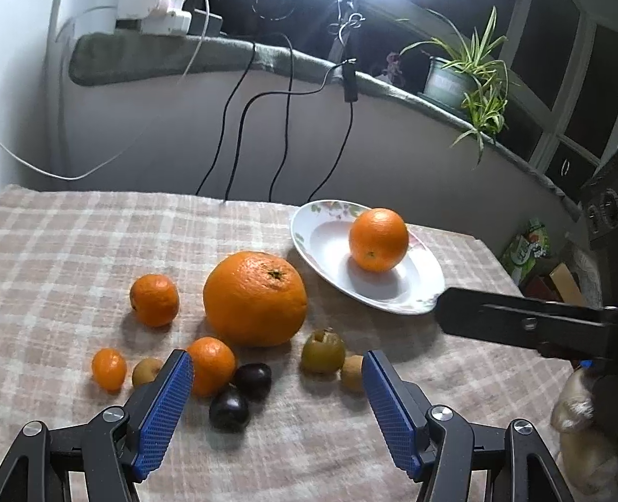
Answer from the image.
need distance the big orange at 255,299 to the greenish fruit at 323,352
62 mm

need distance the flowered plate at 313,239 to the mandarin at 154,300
180 mm

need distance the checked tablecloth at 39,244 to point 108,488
281 mm

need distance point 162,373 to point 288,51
462 mm

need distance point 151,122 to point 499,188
784 mm

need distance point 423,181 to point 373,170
128 mm

